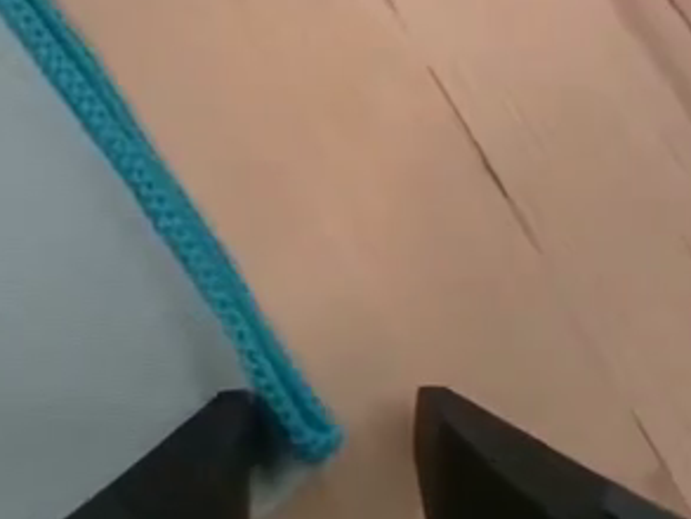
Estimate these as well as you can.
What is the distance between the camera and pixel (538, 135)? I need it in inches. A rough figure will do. 5in
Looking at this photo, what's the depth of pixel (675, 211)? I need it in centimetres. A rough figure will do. 12cm
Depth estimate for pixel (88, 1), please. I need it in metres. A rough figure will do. 0.12m
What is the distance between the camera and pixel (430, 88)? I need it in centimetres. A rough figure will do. 12cm
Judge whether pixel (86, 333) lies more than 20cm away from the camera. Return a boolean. false
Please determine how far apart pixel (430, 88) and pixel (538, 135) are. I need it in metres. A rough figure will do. 0.02m
